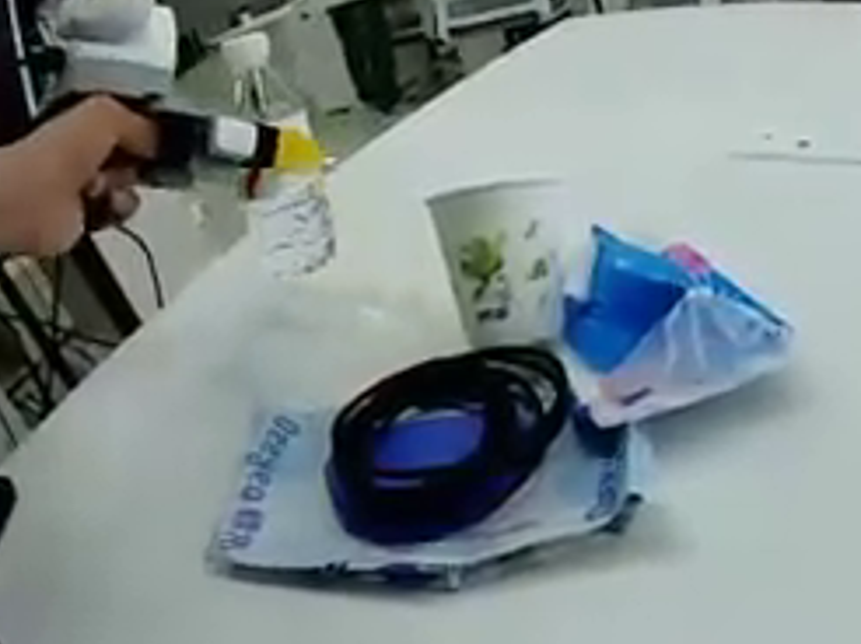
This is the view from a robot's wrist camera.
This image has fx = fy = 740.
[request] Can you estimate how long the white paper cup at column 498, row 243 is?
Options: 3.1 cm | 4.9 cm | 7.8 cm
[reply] 7.8 cm
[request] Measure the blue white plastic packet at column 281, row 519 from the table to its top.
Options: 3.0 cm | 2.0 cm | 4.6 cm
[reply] 2.0 cm
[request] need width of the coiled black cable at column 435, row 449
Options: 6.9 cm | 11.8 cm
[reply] 11.8 cm
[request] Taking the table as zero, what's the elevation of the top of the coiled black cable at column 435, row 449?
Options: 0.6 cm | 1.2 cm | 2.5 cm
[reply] 2.5 cm
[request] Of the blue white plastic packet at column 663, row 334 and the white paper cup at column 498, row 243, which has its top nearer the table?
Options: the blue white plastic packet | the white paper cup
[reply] the blue white plastic packet
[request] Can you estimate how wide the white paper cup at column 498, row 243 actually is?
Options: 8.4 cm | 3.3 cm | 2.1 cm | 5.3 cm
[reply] 5.3 cm
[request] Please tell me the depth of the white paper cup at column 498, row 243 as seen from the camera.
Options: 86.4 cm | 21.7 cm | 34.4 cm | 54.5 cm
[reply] 34.4 cm
